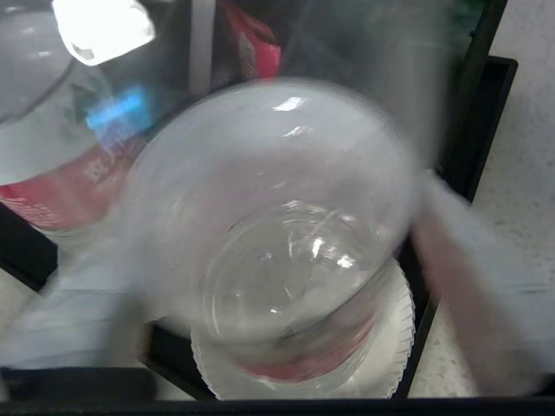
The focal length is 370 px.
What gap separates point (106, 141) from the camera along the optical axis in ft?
0.450

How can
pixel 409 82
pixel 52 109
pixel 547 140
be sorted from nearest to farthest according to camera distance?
pixel 52 109 < pixel 409 82 < pixel 547 140

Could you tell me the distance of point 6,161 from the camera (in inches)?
4.48

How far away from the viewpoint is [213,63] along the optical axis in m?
0.216

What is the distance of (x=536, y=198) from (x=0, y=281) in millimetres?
310

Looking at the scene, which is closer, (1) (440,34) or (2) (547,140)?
(1) (440,34)

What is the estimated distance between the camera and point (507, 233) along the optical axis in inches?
7.86

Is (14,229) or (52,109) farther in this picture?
(14,229)

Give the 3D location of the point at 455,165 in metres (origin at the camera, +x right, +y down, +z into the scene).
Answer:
(0.098, -0.023, 0.208)

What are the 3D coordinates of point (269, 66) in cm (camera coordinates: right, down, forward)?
(-0.4, -7.5, 19.6)

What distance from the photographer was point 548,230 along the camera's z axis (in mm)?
197

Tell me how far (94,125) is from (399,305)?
0.494 ft

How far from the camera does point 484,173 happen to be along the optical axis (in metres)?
0.219

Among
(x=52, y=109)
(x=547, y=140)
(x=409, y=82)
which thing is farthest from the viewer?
(x=547, y=140)

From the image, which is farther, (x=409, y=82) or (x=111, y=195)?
(x=409, y=82)

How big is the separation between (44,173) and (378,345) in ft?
0.505

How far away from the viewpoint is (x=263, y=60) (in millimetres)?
196

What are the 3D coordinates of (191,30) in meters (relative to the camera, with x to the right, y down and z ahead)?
(-0.050, -0.103, 0.213)

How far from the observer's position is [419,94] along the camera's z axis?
0.601 ft

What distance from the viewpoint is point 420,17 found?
0.569ft

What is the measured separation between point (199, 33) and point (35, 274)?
0.171 meters

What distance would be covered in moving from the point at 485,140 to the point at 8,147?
8.88 inches

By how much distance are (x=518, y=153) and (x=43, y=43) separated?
0.241 m
